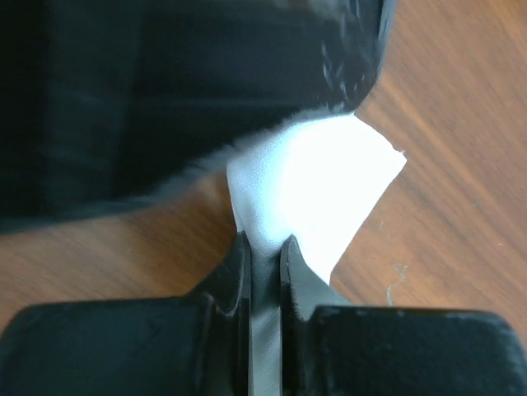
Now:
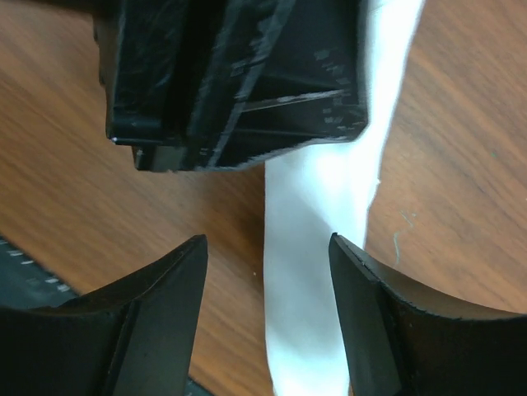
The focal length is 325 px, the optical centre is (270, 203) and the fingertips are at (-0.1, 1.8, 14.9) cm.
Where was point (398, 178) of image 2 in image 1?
[393, 232]
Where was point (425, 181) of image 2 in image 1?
[416, 234]
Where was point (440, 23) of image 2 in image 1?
[430, 80]
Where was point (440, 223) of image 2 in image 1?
[429, 272]
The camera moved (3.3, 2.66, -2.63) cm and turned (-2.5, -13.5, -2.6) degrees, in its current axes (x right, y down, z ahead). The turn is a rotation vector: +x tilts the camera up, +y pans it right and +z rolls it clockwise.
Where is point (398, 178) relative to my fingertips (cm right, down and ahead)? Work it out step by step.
Match in image 1: (393, 232)
Lens distortion: small
With the camera's turn undone = (393, 232) rotated by (2.5, 13.5, 2.6) degrees = (489, 229)
Shift in x = 489 - 398 = 91 px
Pixels from centre = 489 - 270 = 219 px
Depth = (focal length * move right - pixels from centre * move ahead) / shift = (325 * 3.3 - 219 * (-2.63)) / 91 = (1072.5 - (-575.97)) / 91 = 1648.47 / 91 = 18.1 cm
Right of the camera = (x - centre x) * depth / focal length = (398 - 270) * 18.1 / 325 = 7.1 cm
Down from the camera = (y - centre y) * depth / focal length = (178 - 203) * 18.1 / 325 = -1.4 cm
From the fingertips = (right, down, depth) - fingertips = (7.1, -1.4, 18.1) - (-0.1, 1.8, 14.9) = (7.2, -3.2, 3.2) cm
Between the fingers? no
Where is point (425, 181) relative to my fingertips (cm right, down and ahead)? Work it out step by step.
Match in image 1: (416, 234)
Lens distortion: small
With the camera's turn undone = (416, 234) rotated by (2.5, 13.5, 2.6) degrees = (519, 233)
Shift in x = 519 - 425 = 94 px
Pixels from centre = 519 - 270 = 249 px
Depth = (focal length * move right - pixels from centre * move ahead) / shift = (325 * 3.3 - 249 * (-2.63)) / 94 = (1072.5 - (-654.87)) / 94 = 1727.37 / 94 = 18.4 cm
Right of the camera = (x - centre x) * depth / focal length = (425 - 270) * 18.4 / 325 = 8.8 cm
Down from the camera = (y - centre y) * depth / focal length = (181 - 203) * 18.4 / 325 = -1.2 cm
From the fingertips = (right, down, depth) - fingertips = (8.8, -1.2, 18.4) - (-0.1, 1.8, 14.9) = (8.9, -3.0, 3.5) cm
Between the fingers? no
